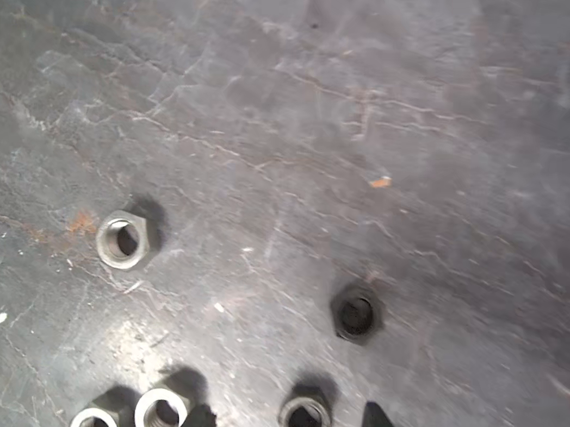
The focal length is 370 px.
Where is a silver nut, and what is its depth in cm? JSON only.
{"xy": [128, 244], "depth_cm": 17.2}
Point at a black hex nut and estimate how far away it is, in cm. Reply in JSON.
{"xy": [356, 308], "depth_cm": 15.7}
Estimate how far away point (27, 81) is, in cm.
18.1
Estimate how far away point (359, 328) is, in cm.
15.5
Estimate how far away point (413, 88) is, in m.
0.16
